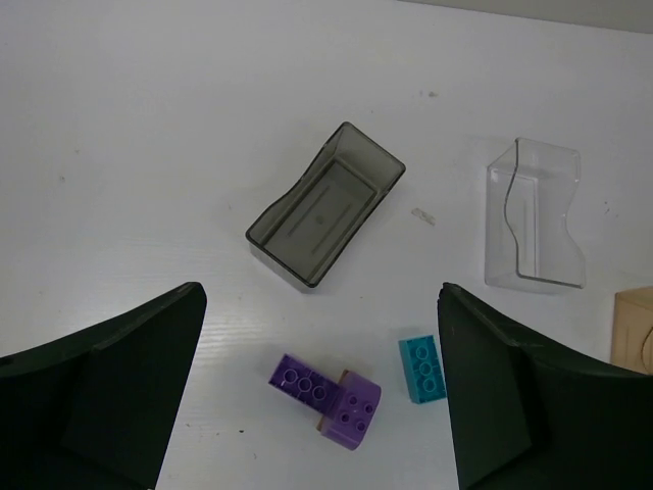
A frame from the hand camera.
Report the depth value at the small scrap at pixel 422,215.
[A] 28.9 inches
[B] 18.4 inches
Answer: [B] 18.4 inches
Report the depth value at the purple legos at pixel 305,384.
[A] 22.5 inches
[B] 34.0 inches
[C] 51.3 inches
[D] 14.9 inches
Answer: [D] 14.9 inches
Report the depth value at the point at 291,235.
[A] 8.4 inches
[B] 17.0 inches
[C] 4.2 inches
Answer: [B] 17.0 inches
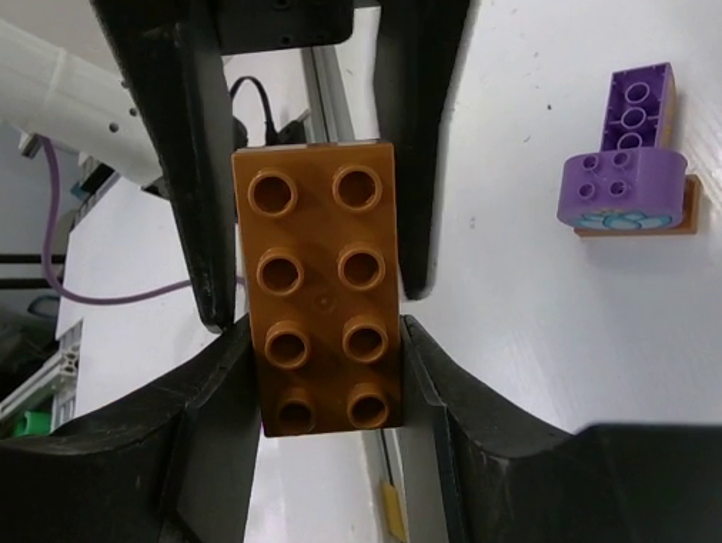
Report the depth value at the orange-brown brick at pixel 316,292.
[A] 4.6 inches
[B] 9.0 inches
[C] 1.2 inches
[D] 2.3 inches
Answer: [A] 4.6 inches
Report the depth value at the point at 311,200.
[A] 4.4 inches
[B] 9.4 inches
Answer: [A] 4.4 inches
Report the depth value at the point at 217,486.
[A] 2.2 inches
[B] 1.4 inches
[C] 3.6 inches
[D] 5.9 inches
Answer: [C] 3.6 inches
